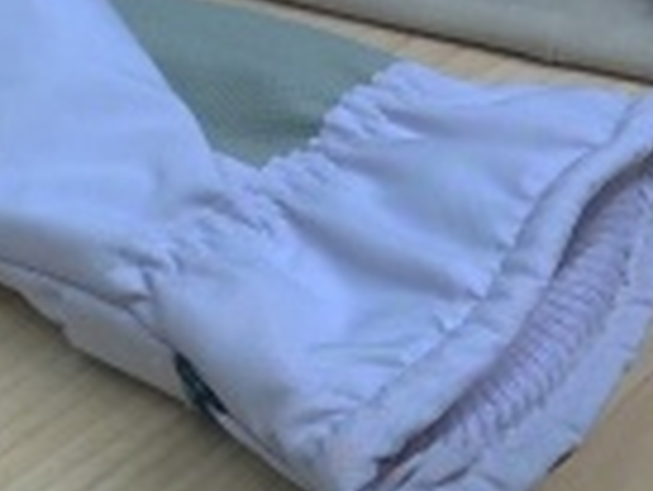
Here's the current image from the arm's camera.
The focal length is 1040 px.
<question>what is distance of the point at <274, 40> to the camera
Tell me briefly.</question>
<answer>The point at <274, 40> sits about 9.0in away.</answer>
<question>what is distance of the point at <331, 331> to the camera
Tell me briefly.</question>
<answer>The point at <331, 331> sits about 5.8in away.</answer>
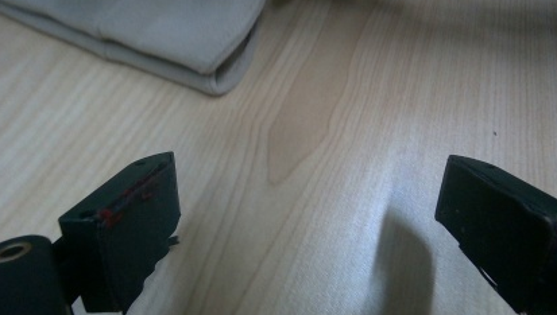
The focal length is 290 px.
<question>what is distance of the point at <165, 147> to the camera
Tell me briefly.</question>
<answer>The point at <165, 147> sits about 4.5in away.</answer>
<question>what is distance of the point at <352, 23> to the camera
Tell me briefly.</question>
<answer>The point at <352, 23> sits about 6.1in away.</answer>
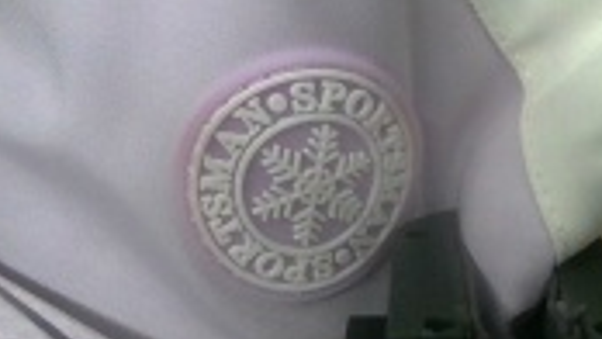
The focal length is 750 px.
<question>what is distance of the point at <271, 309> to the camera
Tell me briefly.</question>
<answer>The point at <271, 309> sits about 3.7in away.</answer>
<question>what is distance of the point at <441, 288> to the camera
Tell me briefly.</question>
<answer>The point at <441, 288> sits about 3.3in away.</answer>
